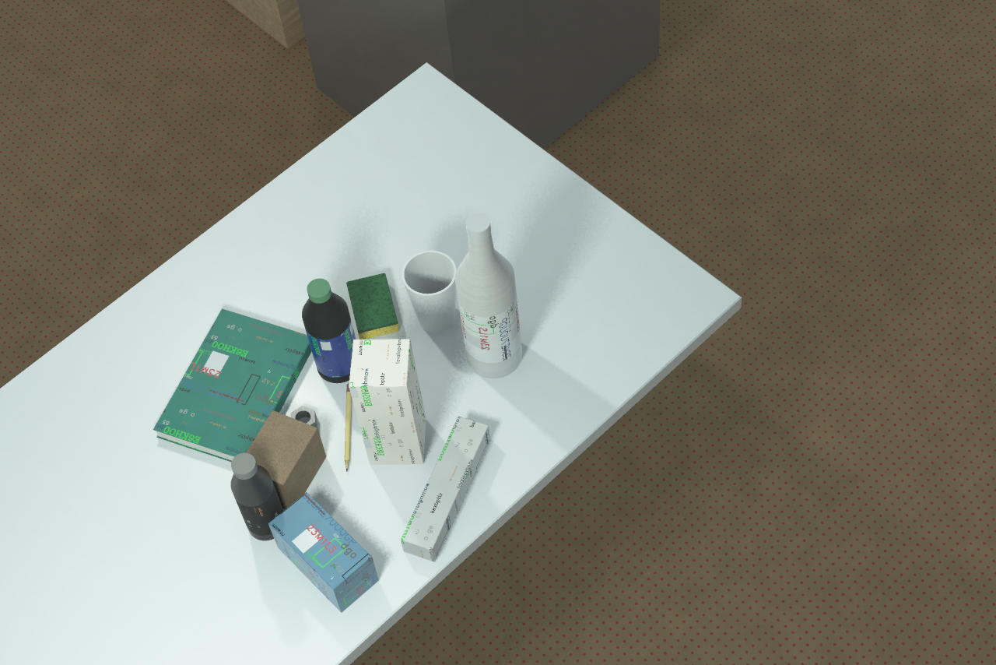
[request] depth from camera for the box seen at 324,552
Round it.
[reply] 2.1m
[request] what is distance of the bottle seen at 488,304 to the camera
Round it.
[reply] 2.1m
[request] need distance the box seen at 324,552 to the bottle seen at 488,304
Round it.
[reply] 0.4m
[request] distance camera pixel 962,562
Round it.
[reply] 3.0m
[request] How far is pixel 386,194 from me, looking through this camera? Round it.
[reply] 2.5m
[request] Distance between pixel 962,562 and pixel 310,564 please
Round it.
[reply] 1.4m
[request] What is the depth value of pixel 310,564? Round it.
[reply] 2.1m
